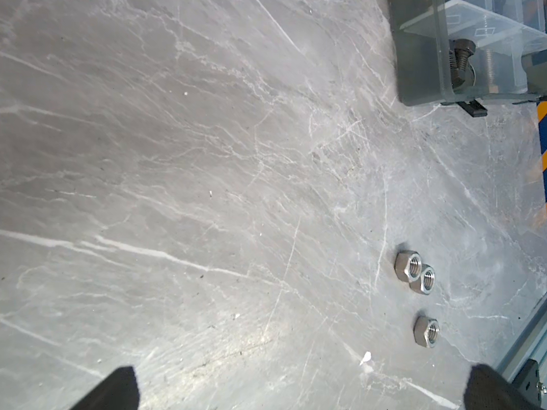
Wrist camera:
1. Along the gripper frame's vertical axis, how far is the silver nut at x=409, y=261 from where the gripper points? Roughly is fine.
Down: 9 centimetres.
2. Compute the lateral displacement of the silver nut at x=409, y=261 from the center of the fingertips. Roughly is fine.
Right: 9 centimetres.
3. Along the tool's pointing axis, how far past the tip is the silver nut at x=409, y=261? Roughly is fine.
17 centimetres.
